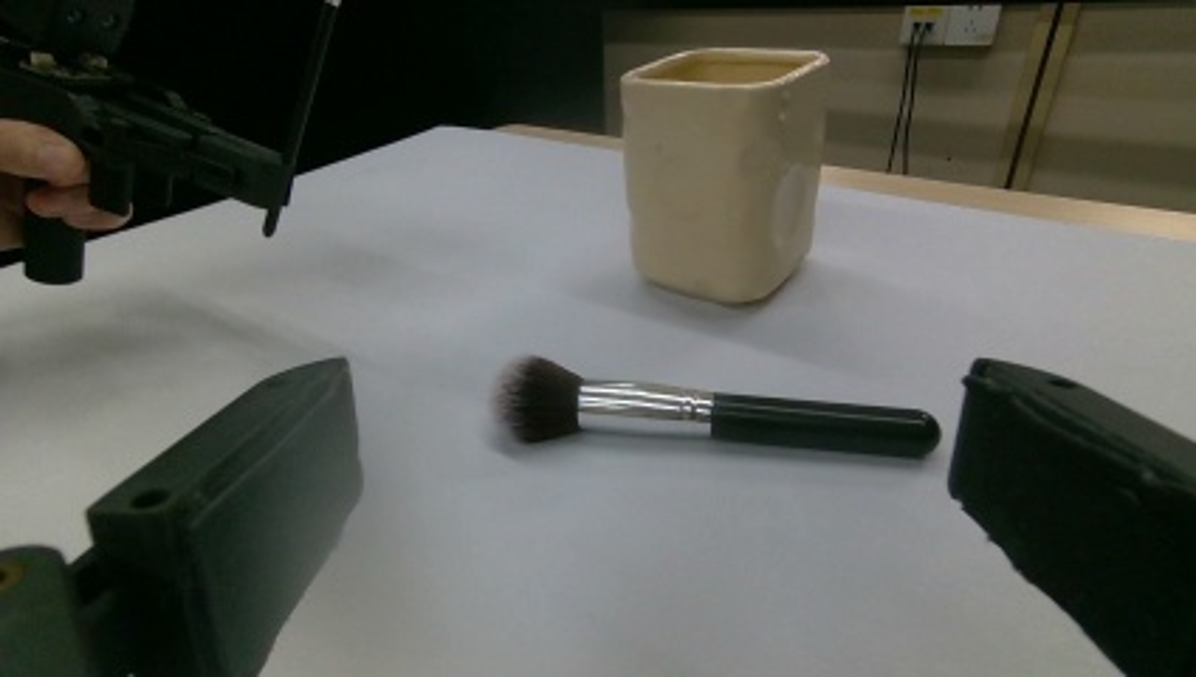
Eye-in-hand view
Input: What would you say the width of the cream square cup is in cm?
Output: Roughly 9.3 cm.
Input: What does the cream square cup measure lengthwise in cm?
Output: Roughly 13.5 cm.
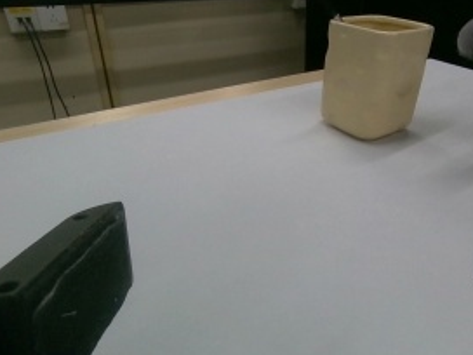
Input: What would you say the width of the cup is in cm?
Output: Roughly 9.6 cm.
